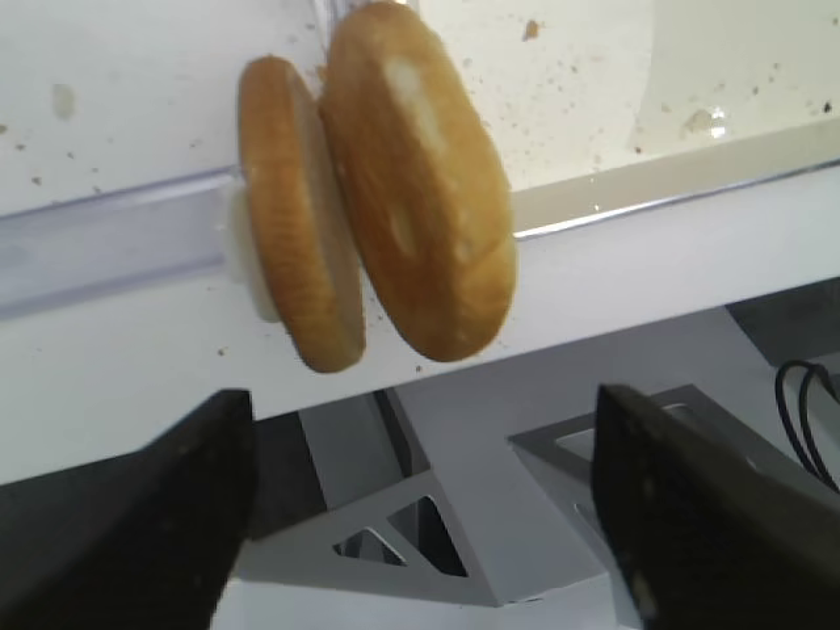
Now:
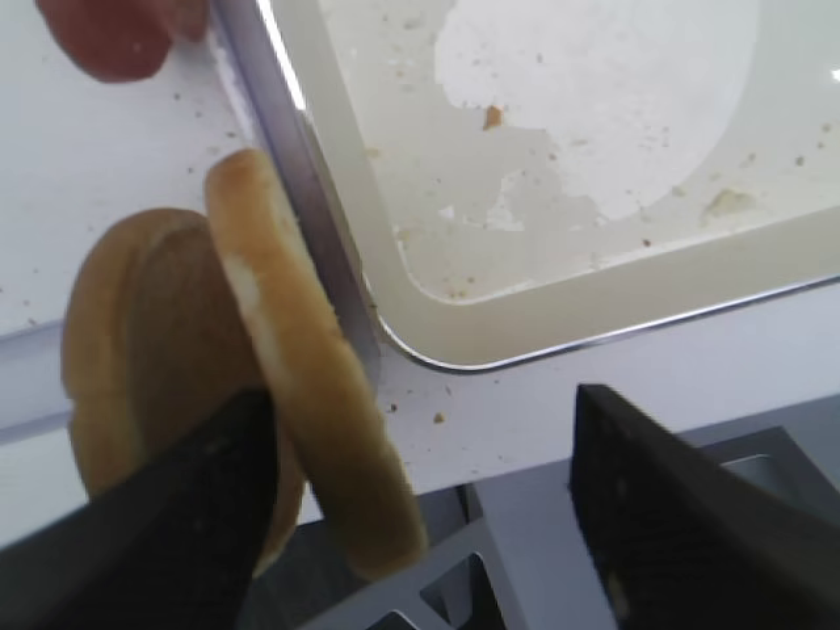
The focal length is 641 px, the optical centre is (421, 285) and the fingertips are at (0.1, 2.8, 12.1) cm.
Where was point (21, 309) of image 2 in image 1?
[90, 176]
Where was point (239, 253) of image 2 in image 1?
[403, 54]
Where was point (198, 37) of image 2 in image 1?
out of view
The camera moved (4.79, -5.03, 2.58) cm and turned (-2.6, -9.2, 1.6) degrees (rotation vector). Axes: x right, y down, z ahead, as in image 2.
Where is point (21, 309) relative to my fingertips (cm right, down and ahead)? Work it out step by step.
In image 1: (90, 176)
Lens distortion: small
With the camera's turn undone = (90, 176) rotated by (2.6, 9.2, -1.6) degrees = (206, 161)
Disparity in x = 206 - 21 = 185 px
Pixels from centre = 206 - 421 = -215 px
Depth = (focal length * move right - pixels from centre * move ahead) / disparity = (641 * 4.79 - (-215) * 2.58) / 185 = (3070.39 - (-554.7)) / 185 = 3625.09 / 185 = 19.6 cm
Right of the camera = (x - centre x) * depth / focal length = (21 - 421) * 19.6 / 641 = -12.2 cm
Down from the camera = (y - centre y) * depth / focal length = (309 - 285) * 19.6 / 641 = 0.7 cm
From the fingertips = (right, down, depth) - fingertips = (-12.2, 0.7, 19.6) - (0.1, 2.8, 12.1) = (-12.3, -2.1, 7.5) cm
Between the fingers? no
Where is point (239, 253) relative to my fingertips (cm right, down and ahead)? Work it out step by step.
In image 1: (403, 54)
Lens distortion: small
With the camera's turn undone = (403, 54) rotated by (2.6, 9.2, -1.6) degrees = (500, 18)
Disparity in x = 500 - 239 = 261 px
Pixels from centre = 500 - 421 = 79 px
Depth = (focal length * move right - pixels from centre * move ahead) / disparity = (641 * 4.79 - 79 * 2.58) / 261 = (3070.39 - 203.82) / 261 = 2866.57 / 261 = 11.0 cm
Right of the camera = (x - centre x) * depth / focal length = (239 - 421) * 11.0 / 641 = -3.1 cm
Down from the camera = (y - centre y) * depth / focal length = (253 - 285) * 11.0 / 641 = -0.5 cm
From the fingertips = (right, down, depth) - fingertips = (-3.1, -0.5, 11.0) - (0.1, 2.8, 12.1) = (-3.2, -3.3, -1.1) cm
Between the fingers? no
